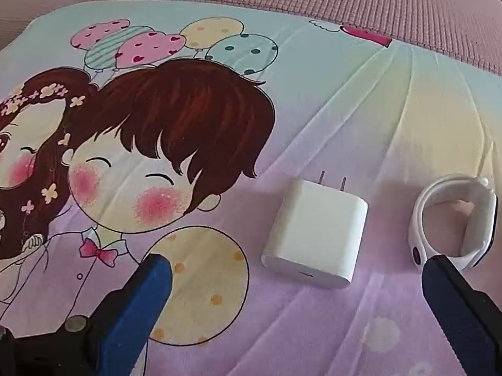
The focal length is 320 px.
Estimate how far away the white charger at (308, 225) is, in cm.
14.9
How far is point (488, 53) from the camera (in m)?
0.317
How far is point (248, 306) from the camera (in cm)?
14.4
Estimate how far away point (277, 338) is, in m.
0.136
